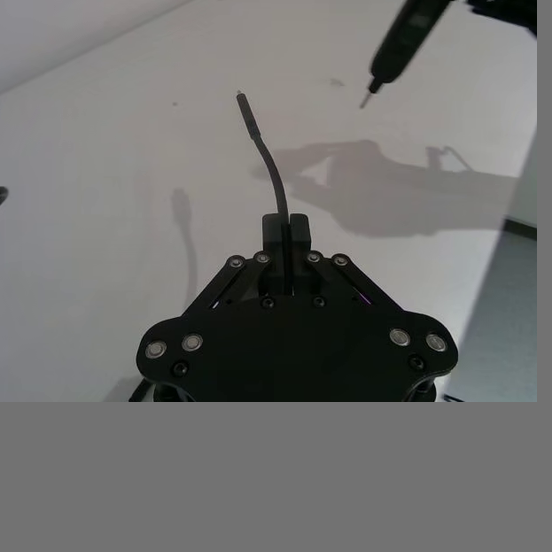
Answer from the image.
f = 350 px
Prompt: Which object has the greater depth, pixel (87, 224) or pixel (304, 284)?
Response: pixel (87, 224)

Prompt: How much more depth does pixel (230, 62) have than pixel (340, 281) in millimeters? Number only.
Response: 391

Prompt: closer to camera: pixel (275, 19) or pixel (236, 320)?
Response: pixel (236, 320)

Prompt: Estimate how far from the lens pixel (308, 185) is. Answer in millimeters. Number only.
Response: 349

